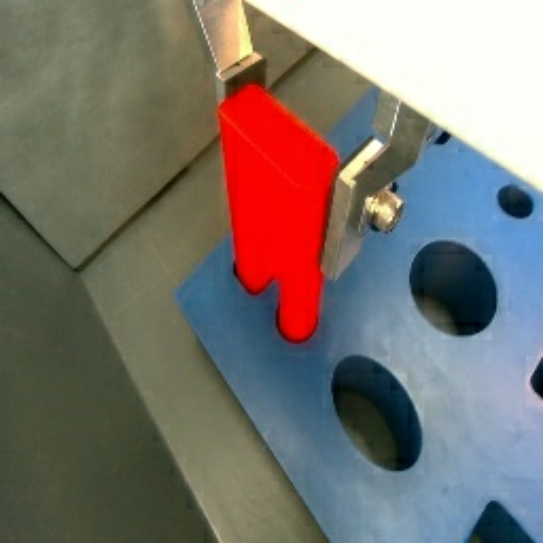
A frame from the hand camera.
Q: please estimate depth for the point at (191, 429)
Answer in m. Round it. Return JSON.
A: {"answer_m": 0.21}
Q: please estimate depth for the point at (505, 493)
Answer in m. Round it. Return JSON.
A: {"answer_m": 0.14}
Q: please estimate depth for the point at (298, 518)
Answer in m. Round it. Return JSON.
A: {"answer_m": 0.18}
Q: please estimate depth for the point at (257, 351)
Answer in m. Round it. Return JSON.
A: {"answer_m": 0.17}
